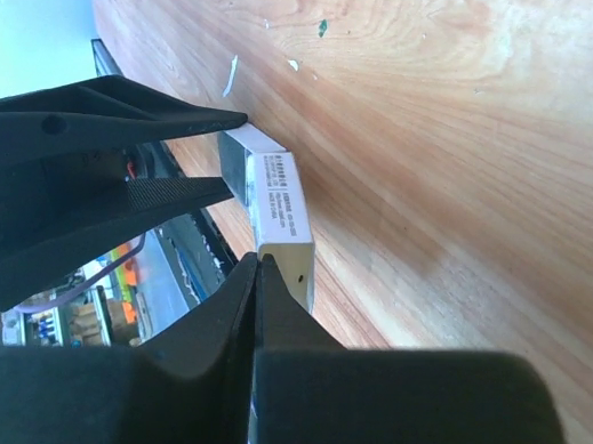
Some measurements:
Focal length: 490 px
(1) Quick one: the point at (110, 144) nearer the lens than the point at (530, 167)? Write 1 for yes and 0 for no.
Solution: 0
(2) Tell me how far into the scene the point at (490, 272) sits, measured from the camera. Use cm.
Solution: 11.4 centimetres
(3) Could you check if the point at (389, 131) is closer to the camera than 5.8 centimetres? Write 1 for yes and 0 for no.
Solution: 0
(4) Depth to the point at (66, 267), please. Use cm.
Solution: 20.1 centimetres
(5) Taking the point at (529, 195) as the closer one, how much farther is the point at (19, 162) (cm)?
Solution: 7.2 centimetres
